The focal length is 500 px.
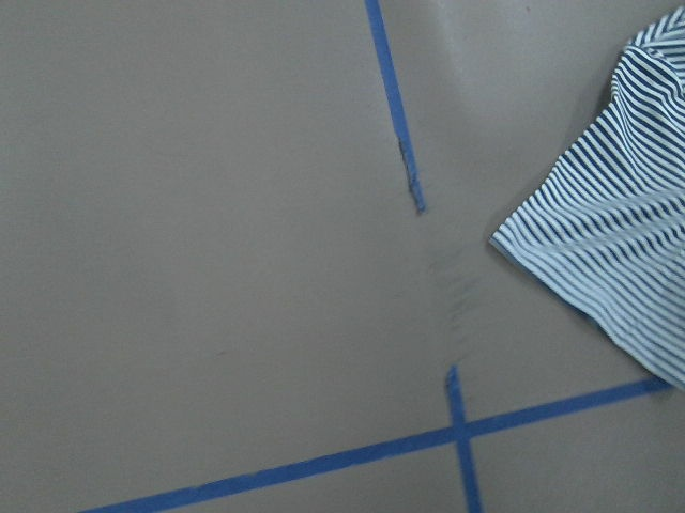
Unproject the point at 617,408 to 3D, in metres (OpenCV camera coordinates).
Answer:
(0.187, 0.102, 0.339)

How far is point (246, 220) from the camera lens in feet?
1.086

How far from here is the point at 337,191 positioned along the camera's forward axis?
0.341 meters

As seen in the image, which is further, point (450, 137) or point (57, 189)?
point (450, 137)

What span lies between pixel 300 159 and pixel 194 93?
85 millimetres

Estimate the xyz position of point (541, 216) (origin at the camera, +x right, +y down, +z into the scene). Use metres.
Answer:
(0.140, -0.030, 0.352)

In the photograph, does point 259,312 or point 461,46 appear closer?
point 259,312

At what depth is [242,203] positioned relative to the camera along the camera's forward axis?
1.091 ft

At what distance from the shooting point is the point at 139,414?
1.003ft

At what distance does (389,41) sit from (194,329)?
245 millimetres

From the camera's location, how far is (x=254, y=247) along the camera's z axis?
0.329 metres

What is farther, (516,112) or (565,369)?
(516,112)

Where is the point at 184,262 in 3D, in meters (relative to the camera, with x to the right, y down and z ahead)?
(-0.103, 0.002, 0.322)

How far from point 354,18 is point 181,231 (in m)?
0.198

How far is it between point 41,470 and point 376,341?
8.53 inches

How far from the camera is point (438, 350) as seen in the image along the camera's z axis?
1.089 ft

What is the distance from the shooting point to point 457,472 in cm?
32.1

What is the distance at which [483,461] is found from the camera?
32.4 centimetres

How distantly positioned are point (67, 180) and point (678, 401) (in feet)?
1.439

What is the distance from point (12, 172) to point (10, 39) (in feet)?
0.308

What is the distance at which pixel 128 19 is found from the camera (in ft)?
1.125
